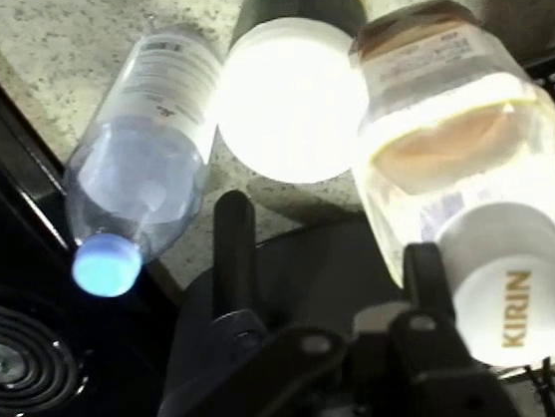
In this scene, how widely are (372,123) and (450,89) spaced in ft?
0.08

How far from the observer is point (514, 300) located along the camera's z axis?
15.6 cm

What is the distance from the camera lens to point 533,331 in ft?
0.52

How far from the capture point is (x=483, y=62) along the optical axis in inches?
8.28

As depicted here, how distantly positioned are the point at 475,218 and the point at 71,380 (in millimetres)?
625

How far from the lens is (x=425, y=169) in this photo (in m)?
0.19

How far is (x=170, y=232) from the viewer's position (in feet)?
1.44

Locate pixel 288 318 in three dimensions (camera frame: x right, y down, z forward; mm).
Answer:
(9, 86, 573)

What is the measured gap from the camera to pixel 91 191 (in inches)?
16.53

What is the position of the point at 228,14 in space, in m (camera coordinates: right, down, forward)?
(-0.035, -0.148, 0.572)

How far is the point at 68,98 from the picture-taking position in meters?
0.62

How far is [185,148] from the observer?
0.45 meters

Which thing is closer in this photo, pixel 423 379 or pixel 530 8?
pixel 423 379

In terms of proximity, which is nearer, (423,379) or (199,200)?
(423,379)

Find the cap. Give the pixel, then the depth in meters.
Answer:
(517, 311), 0.157 meters

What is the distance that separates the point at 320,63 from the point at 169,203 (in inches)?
4.86

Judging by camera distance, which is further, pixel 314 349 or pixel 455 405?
pixel 314 349

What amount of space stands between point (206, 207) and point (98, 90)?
0.453 feet
